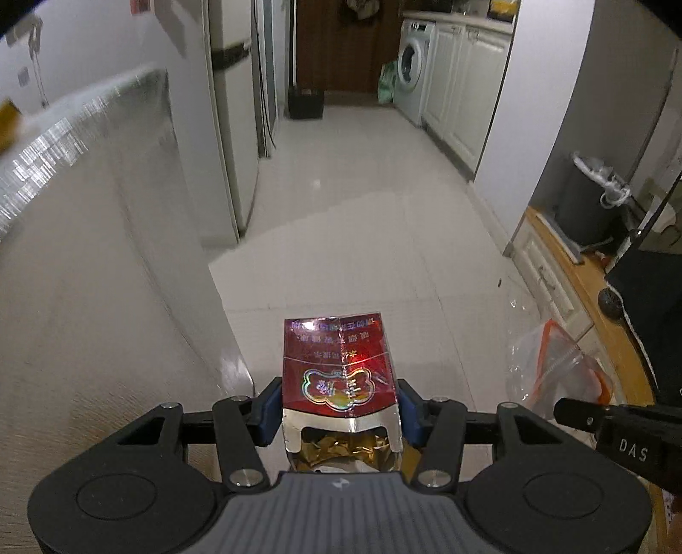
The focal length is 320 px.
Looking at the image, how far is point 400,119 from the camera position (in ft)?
6.823

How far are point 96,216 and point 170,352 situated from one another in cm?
16.7

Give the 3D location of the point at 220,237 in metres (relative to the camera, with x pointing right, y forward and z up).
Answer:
(-0.433, 1.088, 0.270)

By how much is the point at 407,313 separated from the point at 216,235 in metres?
0.722

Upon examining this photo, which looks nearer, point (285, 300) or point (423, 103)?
point (285, 300)

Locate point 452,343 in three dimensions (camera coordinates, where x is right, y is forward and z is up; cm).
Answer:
(33.9, 91.5, -9.7)

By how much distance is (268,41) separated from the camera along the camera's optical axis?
4.232 feet

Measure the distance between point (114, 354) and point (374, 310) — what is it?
834mm

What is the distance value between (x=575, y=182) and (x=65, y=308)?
1212mm

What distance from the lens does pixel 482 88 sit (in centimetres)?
111.9

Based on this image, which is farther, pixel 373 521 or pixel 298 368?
pixel 298 368

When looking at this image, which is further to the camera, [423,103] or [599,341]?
[423,103]

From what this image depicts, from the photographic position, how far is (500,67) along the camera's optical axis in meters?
0.934

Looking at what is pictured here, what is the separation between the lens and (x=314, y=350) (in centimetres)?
13.8

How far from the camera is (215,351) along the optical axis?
44.5 centimetres

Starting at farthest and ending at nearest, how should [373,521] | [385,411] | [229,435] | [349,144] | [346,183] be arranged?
[349,144] > [346,183] > [385,411] > [229,435] > [373,521]

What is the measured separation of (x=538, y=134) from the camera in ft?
2.731

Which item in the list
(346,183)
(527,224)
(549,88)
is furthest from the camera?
(346,183)

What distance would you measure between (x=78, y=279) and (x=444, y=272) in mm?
1094

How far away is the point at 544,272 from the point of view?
947 mm

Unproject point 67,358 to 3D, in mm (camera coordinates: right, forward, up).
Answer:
(-155, 131, -27)

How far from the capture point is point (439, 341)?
3.019ft

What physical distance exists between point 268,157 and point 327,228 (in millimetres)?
711
